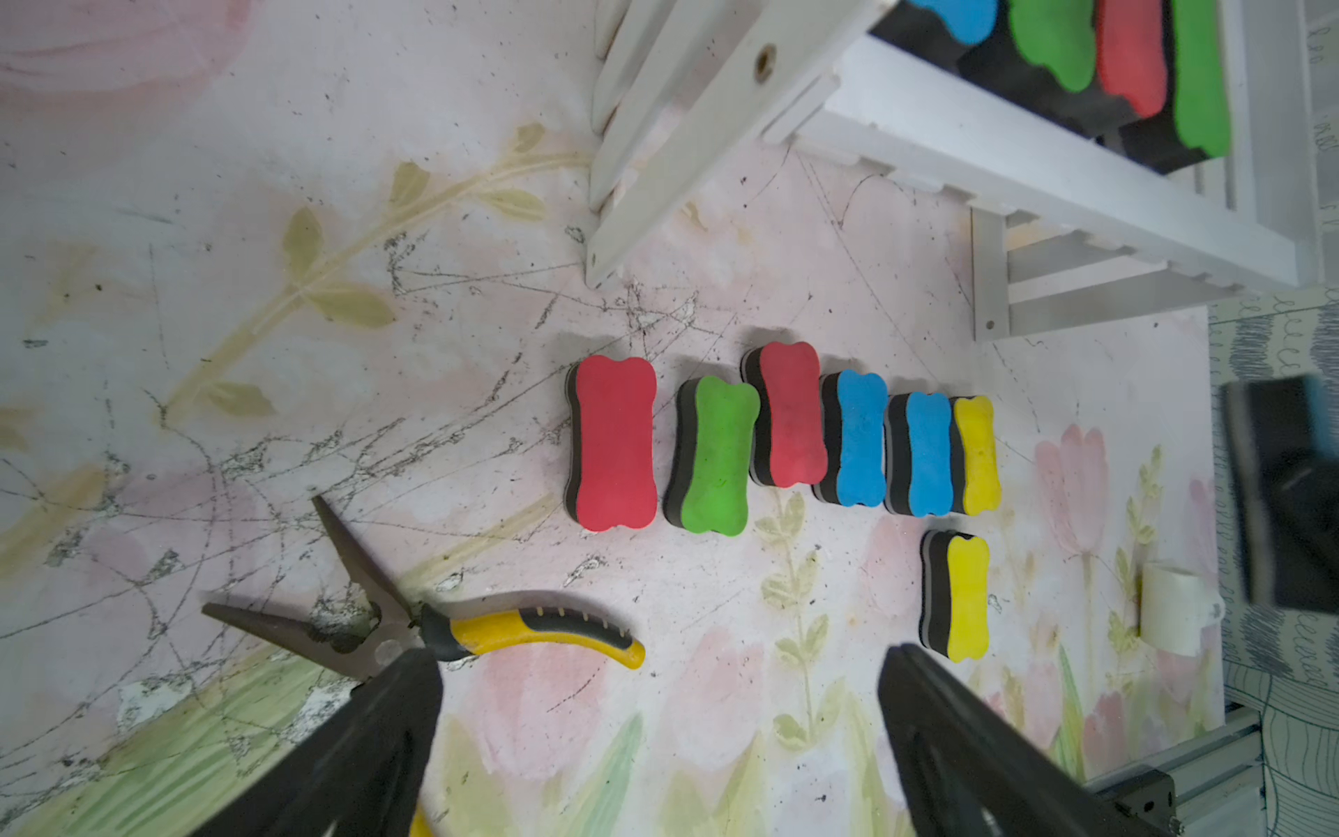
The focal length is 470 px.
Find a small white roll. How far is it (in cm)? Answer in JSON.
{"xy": [1176, 609], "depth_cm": 38.2}
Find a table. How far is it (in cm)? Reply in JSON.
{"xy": [803, 600], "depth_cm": 26.8}
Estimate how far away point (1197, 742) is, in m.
0.434
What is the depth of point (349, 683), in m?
0.179
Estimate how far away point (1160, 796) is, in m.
0.382
